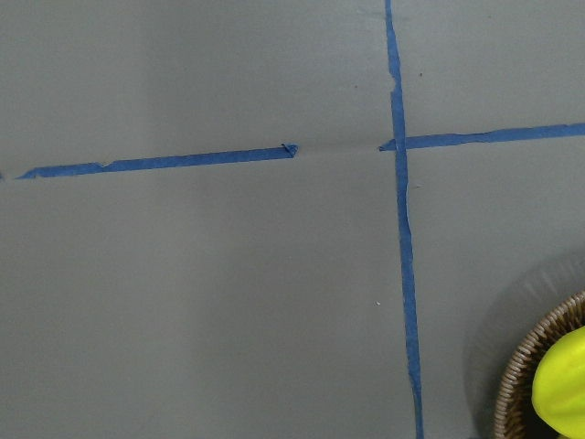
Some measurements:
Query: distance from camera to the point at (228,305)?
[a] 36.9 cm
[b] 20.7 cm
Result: [a] 36.9 cm
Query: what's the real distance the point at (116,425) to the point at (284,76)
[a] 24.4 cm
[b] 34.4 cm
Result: [b] 34.4 cm
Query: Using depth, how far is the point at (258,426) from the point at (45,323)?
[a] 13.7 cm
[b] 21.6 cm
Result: [b] 21.6 cm
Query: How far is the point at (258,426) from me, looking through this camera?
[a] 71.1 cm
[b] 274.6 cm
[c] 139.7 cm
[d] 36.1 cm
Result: [d] 36.1 cm
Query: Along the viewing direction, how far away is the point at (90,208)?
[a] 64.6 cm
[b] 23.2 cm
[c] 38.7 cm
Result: [c] 38.7 cm
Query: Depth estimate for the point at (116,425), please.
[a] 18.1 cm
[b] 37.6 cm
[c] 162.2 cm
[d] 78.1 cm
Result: [b] 37.6 cm
